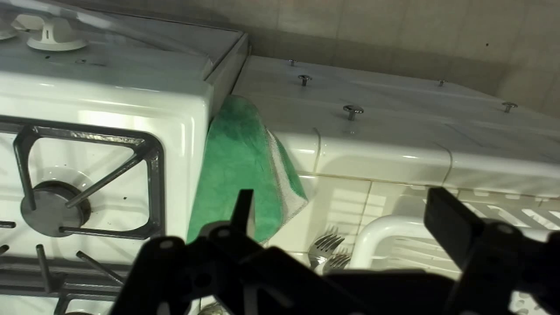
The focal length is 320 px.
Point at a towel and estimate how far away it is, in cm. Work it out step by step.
Location: (246, 162)
Endpoints: (202, 167), (301, 187)
Size in the image = √((301 - 202)² + (187 - 167)²) = 101 px
Physical size ≈ 11.2 cm
Distance = focal length · physical size / size in the image = 320 · 11.2 / 101 = 35.5 cm
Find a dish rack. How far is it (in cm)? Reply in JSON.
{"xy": [391, 239], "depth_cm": 28.0}
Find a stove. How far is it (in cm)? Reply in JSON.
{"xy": [107, 103], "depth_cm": 32.6}
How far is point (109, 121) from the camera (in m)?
0.335
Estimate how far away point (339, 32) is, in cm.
114.9
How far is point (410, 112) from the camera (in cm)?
56.7
